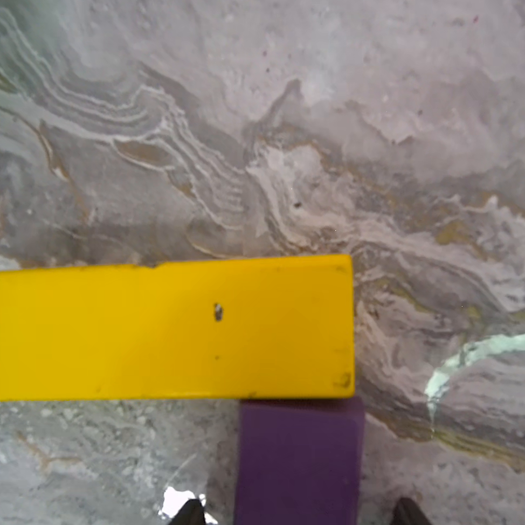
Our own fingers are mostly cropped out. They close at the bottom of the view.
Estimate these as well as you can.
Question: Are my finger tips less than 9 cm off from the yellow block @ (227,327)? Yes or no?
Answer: yes

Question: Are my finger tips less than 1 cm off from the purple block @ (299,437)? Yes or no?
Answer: no

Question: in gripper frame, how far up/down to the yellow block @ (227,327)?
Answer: up 4.9 cm

